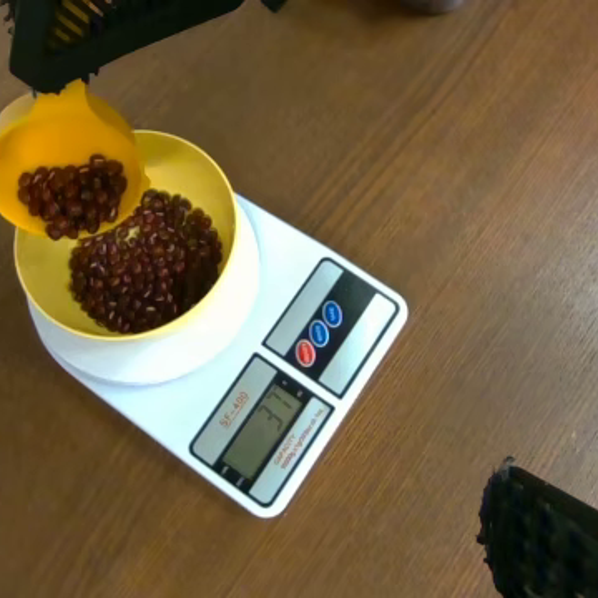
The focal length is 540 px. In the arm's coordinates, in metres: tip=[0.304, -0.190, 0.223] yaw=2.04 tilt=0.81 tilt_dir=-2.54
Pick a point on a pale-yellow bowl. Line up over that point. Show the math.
Pale-yellow bowl: at (183, 173)
Spot straight below the gripper: (291, 494)
Offset right in the picture ≈ -0.056 m
Offset up in the picture ≈ 0.174 m
Picture right, in the arm's axes = (cos(yaw), sin(yaw)) = (cos(2.04), sin(2.04)) = (-0.452, 0.892)
Picture up, in the arm's axes = (-sin(yaw), cos(yaw)) = (-0.892, -0.452)
Move = offset right * picture right + offset up * picture up = -0.056 * (-0.452, 0.892) + 0.174 * (-0.892, -0.452) = (-0.130, -0.129) m
Goal = tip + move = (0.304, -0.190) + (-0.130, -0.129) = (0.174, -0.319) m
Distance to move = sqrt((-0.130)^2 + (-0.129)^2) = 0.183 m
Lined up to begin with (within 0.02 m)? 0.183 >= 0.02, so no
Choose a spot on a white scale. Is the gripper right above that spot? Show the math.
White scale: at (238, 389)
Spot straight below the gripper: (291, 494)
Offset right in the picture ≈ -0.029 m
Offset up in the picture ≈ 0.057 m
Picture right, in the arm's axes = (cos(yaw), sin(yaw)) = (cos(2.04), sin(2.04)) = (-0.452, 0.892)
Picture up, in the arm's axes = (-sin(yaw), cos(yaw)) = (-0.892, -0.452)
Move = offset right * picture right + offset up * picture up = -0.029 * (-0.452, 0.892) + 0.057 * (-0.892, -0.452) = (-0.038, -0.052) m
Goal = tip + move = (0.304, -0.190) + (-0.038, -0.052) = (0.266, -0.242) m
Distance to move = sqrt((-0.038)^2 + (-0.052)^2) = 0.064 m
Lined up (within 0.02 m)? 0.064 >= 0.02, so no
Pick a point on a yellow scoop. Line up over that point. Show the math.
Yellow scoop: at (62, 127)
Spot straight below the gripper: (291, 494)
Offset right in the picture ≈ -0.078 m
Offset up in the picture ≈ 0.131 m
Picture right, in the arm's axes = (cos(yaw), sin(yaw)) = (cos(2.04), sin(2.04)) = (-0.452, 0.892)
Picture up, in the arm's axes = (-sin(yaw), cos(yaw)) = (-0.892, -0.452)
Move = offset right * picture right + offset up * picture up = -0.078 * (-0.452, 0.892) + 0.131 * (-0.892, -0.452) = (-0.082, -0.129) m
Goal = tip + move = (0.304, -0.190) + (-0.082, -0.129) = (0.222, -0.319) m
Distance to move = sqrt((-0.082)^2 + (-0.129)^2) = 0.153 m
Lined up to begin with (within 0.02 m)? 0.153 >= 0.02, so no
